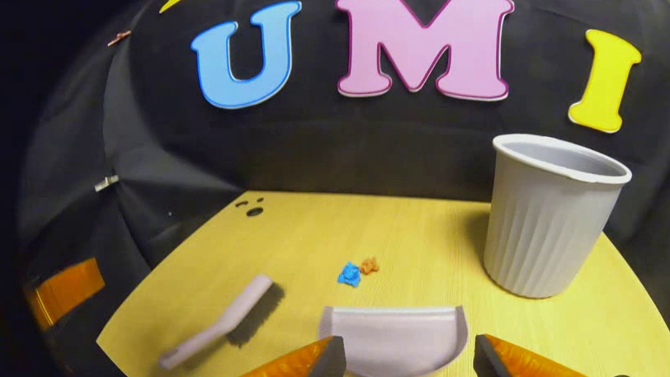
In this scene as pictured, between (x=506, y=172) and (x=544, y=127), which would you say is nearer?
(x=506, y=172)

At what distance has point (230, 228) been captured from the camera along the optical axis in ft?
2.266

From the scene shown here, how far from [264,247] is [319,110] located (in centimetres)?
38.7

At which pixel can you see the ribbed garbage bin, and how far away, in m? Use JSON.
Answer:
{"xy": [550, 214], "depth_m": 0.240}

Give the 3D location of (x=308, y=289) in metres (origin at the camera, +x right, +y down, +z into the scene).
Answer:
(-0.055, 0.197, 0.438)

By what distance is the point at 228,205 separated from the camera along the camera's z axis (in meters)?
0.832

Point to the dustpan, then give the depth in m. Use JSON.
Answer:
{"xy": [395, 342], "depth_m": 0.291}

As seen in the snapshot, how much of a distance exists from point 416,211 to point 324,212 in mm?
236

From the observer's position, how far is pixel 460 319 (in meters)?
0.289

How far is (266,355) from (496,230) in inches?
16.42

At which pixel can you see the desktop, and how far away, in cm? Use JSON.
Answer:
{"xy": [408, 237], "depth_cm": 53.0}

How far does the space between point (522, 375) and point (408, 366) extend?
250 millimetres

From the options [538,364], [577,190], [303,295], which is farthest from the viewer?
[303,295]

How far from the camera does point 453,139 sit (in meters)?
0.567

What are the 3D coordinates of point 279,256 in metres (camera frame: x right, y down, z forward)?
(-0.124, 0.157, 0.542)

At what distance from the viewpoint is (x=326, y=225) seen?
2.055 ft

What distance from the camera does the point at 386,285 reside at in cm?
41.3

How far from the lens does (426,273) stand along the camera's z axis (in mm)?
418

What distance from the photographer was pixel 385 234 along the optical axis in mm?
553

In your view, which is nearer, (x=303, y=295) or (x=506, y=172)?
(x=506, y=172)
